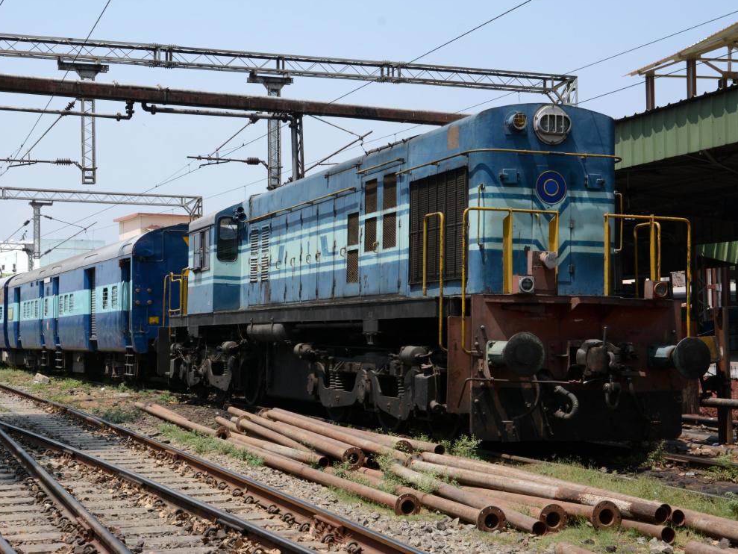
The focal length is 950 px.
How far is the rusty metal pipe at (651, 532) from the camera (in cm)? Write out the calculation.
Opposite edges: (621, 520), (675, 537)
Actual span ≈ 39.1 cm
Span in the image = √((675 - 621)² + (537 - 520)²) = 57 px
Distance = focal length · actual span / span in the image = 950 · 39.1 / 57 = 651.7 cm
